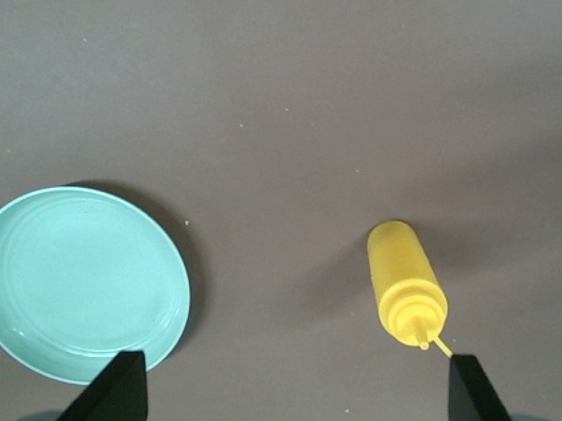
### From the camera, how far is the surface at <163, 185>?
48.6cm

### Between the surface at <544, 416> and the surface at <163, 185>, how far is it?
45.4cm

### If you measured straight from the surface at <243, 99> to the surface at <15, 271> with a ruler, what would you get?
27.1cm

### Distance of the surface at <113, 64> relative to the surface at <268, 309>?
26.7cm

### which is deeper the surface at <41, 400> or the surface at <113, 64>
The surface at <41, 400>

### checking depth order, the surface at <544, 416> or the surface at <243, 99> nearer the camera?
The surface at <243, 99>

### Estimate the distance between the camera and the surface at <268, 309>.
51.6cm

